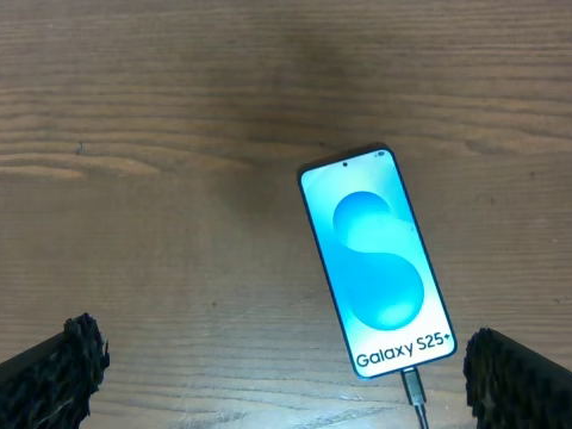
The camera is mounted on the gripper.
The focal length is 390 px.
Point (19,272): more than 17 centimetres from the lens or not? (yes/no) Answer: yes
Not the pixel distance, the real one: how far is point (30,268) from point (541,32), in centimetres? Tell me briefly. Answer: Around 45.3 centimetres, point to point.
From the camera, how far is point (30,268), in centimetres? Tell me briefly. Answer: I'd estimate 30.1 centimetres.
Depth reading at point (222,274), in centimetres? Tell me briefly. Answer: Its depth is about 29.4 centimetres.
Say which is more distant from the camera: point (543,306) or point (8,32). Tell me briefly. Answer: The farther one is point (8,32).
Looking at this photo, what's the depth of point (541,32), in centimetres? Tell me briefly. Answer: I'd estimate 31.5 centimetres.
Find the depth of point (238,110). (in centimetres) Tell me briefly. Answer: Estimated at 31.5 centimetres.
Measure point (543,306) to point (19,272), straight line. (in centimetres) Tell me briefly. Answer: Roughly 39.9 centimetres.
